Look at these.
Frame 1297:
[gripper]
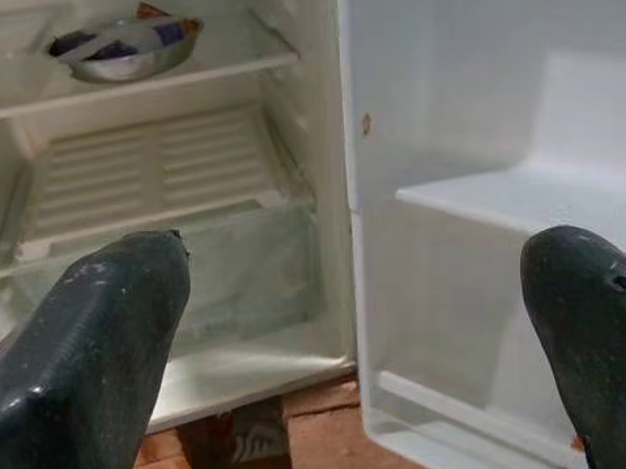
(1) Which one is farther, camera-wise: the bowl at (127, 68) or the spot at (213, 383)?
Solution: The spot at (213, 383).
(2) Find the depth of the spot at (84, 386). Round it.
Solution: 6 cm.
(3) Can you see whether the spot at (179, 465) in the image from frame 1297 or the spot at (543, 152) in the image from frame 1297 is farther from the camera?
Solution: The spot at (179, 465) in the image from frame 1297.
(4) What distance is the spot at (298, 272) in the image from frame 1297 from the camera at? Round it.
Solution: 77 cm.
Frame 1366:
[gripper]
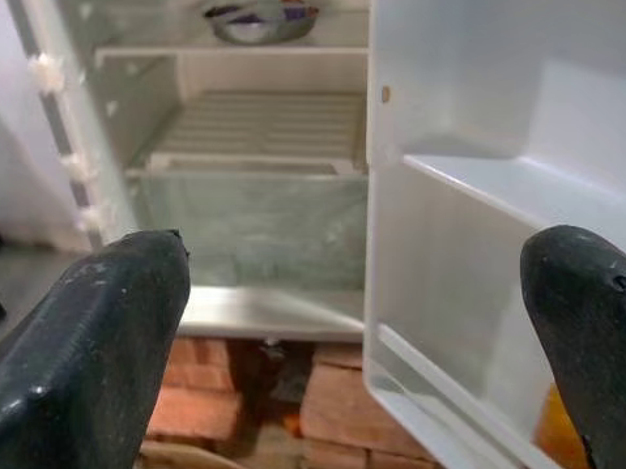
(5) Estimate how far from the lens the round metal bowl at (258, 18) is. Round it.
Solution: 70 cm.
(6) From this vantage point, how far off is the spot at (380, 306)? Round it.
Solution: 62 cm.
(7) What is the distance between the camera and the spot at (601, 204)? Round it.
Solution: 42 cm.
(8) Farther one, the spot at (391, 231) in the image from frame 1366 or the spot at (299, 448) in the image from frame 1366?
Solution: The spot at (299, 448) in the image from frame 1366.
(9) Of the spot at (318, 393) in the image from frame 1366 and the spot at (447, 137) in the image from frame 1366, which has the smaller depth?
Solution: The spot at (447, 137) in the image from frame 1366.
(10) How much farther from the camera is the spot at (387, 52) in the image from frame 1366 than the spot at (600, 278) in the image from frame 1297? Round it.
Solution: 38 cm.
